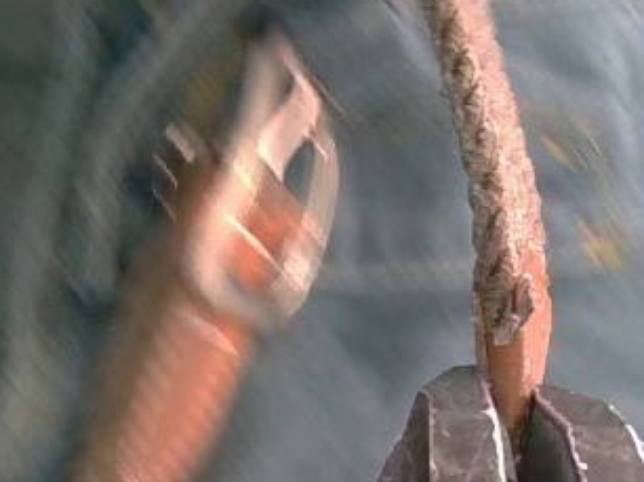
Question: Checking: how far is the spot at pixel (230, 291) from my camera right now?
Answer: 0.145 m.

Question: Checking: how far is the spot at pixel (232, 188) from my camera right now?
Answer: 0.147 m.

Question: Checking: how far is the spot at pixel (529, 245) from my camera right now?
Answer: 0.092 m.

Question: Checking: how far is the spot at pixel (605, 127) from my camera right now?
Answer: 0.230 m.

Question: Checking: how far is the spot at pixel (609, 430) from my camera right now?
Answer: 0.077 m.

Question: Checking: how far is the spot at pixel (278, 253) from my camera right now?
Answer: 0.154 m.

